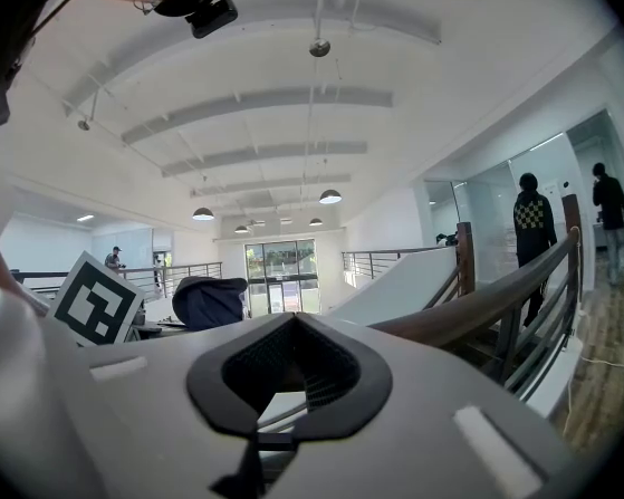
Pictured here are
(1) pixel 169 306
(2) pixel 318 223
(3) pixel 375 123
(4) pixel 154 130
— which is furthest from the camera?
(2) pixel 318 223

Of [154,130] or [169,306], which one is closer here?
[154,130]

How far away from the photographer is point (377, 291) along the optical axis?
1.762m

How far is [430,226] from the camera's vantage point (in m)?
2.835

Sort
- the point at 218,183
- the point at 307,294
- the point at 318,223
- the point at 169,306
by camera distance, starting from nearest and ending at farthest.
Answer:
the point at 169,306
the point at 218,183
the point at 318,223
the point at 307,294

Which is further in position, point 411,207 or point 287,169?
point 287,169

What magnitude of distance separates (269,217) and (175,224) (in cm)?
367.0

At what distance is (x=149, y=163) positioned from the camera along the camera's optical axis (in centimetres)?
268.0

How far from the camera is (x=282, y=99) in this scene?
210.8 cm

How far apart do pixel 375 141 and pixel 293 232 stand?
467.3 centimetres

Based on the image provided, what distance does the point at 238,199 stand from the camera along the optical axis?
5.614 meters

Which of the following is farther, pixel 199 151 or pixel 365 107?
pixel 199 151

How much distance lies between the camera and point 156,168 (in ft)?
9.790

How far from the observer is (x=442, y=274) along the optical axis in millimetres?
1832

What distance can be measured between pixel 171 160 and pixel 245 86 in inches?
106.66

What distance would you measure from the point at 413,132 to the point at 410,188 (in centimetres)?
102.1

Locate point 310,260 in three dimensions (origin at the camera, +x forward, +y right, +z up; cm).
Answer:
(752.5, -4.7, -50.0)

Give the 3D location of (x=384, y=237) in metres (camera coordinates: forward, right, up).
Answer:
(4.087, 1.824, 0.290)

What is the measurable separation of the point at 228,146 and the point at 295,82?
2.107m

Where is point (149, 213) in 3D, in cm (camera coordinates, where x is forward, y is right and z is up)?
(301.9, -398.6, 80.3)

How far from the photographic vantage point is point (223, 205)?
18.959 ft

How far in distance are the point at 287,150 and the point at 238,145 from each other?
1.144 metres

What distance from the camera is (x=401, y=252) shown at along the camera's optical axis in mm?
3366
